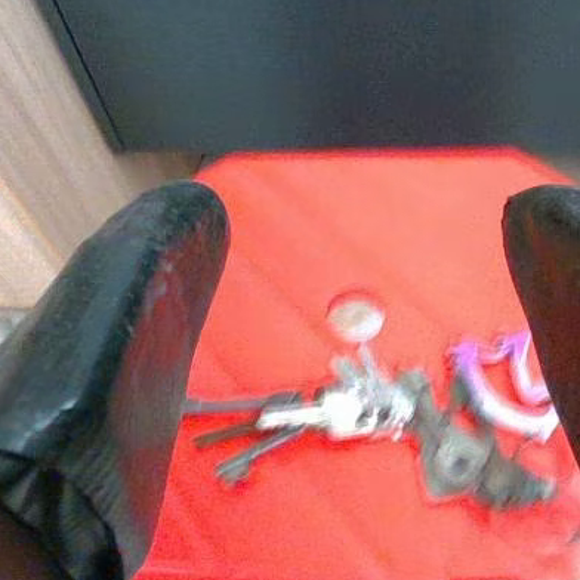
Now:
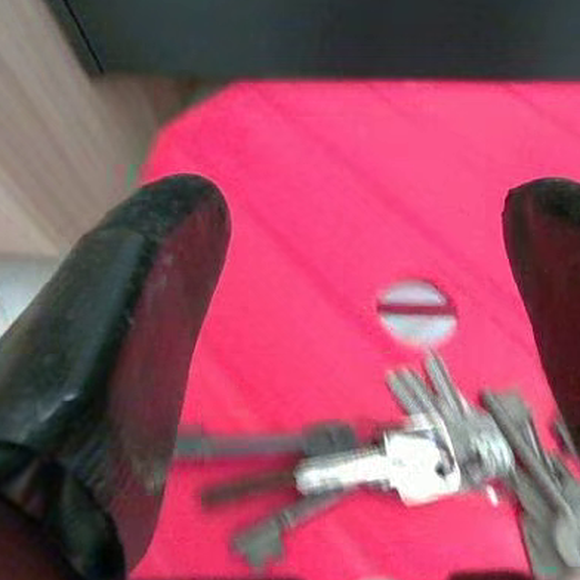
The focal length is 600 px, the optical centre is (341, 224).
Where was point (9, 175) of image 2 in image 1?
[43, 234]
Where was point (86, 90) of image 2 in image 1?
[108, 162]
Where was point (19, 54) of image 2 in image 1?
[56, 133]
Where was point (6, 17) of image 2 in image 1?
[47, 103]
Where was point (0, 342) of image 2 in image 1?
on the gripper
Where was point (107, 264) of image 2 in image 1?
on the gripper
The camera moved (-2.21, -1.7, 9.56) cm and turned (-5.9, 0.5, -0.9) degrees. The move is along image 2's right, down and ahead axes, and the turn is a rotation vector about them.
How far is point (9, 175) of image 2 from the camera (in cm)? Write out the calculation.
Same point in image 1: (43, 234)
Lens distortion: small
Corrected for the turn = (43, 234) rotated by (5.9, -0.5, 0.9) degrees = (36, 167)
Shift in x = 36 − 9 = 27 px
Pixels from centre = 36 − 341 = -305 px
Depth = (focal length × move right − pixels from centre × move ahead) ÷ shift = (600 × (-2.21) − (-305) × 9.56) ÷ 27 = (-1326 − (-2915.8)) ÷ 27 = 1589.8 ÷ 27 = 58.9 cm
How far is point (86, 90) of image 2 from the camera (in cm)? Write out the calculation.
Same point in image 1: (108, 162)
Lens distortion: small
Corrected for the turn = (108, 162) rotated by (5.9, -0.5, 0.9) degrees = (100, 95)
Shift in x = 100 − 86 = 14 px
Pixels from centre = 100 − 341 = -241 px
Depth = (focal length × move right − pixels from centre × move ahead) ÷ shift = (600 × (-2.21) − (-241) × 9.56) ÷ 14 = (-1326 − (-2303.96)) ÷ 14 = 977.96 ÷ 14 = 69.9 cm
